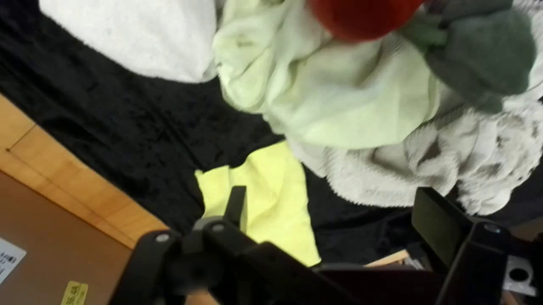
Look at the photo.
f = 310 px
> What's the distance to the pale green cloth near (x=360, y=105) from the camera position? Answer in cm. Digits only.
25.6
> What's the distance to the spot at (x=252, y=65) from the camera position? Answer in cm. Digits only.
26.0
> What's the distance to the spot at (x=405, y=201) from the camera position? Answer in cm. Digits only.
33.1
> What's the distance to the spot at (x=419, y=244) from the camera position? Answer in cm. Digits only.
42.1
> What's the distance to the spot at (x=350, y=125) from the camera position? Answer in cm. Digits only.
27.2
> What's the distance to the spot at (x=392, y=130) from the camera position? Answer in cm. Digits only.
28.1
